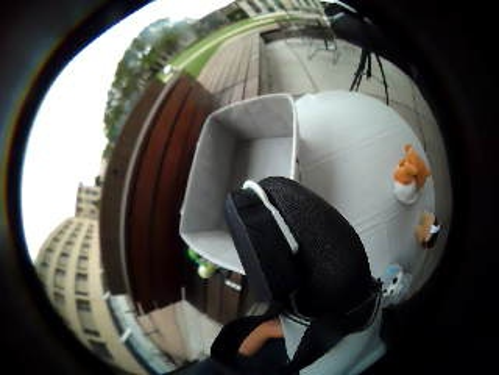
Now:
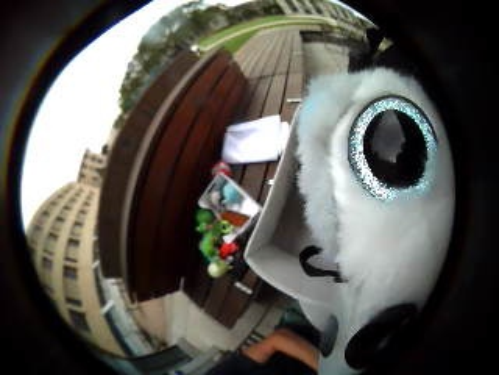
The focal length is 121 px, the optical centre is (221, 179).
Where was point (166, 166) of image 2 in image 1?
[148, 185]
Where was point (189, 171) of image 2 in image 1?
[170, 186]
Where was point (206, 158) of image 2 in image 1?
[184, 173]
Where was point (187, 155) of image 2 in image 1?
[166, 173]
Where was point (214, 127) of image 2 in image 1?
[186, 144]
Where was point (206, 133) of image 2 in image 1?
[180, 151]
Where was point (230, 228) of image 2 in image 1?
hidden
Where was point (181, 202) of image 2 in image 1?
[168, 215]
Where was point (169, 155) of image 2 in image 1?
[150, 175]
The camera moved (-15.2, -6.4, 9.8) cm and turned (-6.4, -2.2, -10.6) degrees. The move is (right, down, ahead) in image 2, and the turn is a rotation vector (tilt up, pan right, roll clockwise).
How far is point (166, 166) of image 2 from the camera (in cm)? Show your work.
In image 1: (148, 185)
Lens distortion: too large to triangulate
Depth by eye ≈ 81.0 cm
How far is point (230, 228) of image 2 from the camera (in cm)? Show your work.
In image 1: hidden, so can't triangulate
Depth by eye ≈ 76.0 cm
